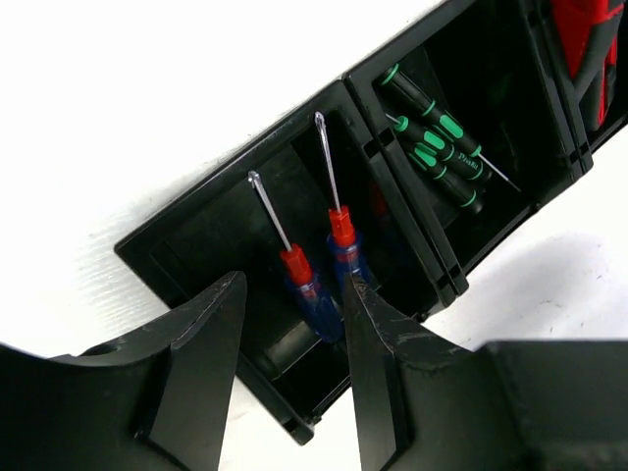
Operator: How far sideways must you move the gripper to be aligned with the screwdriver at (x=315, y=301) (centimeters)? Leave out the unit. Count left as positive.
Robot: -1.0
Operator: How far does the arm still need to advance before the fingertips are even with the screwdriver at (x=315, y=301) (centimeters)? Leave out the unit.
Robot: 3.5
